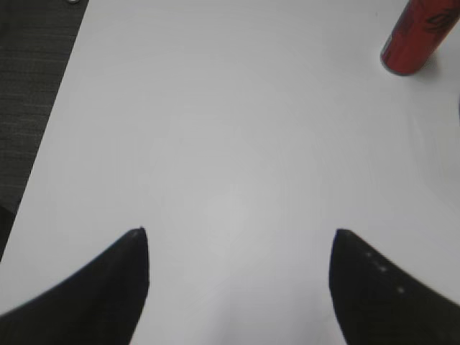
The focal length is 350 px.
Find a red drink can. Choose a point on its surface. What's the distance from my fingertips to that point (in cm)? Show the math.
Where the fingertips would meet: pixel (238, 257), depth: about 12.0 cm
Red drink can: pixel (425, 21), depth: about 38.4 cm
Forward = object depth - fingertip depth = 38.4 - 12.0 = 26.4 cm
Right of the fingertips: about 20.7 cm
Down from the fingertips: about -18.4 cm
Straight-line distance = sqrt(forward^2 + right^2 + down^2) = sqrt(26.4^2 + 20.7^2 + (-18.4)^2) = 38.3 cm
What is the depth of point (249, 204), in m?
0.41
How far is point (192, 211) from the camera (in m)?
0.41
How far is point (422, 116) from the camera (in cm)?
44.4
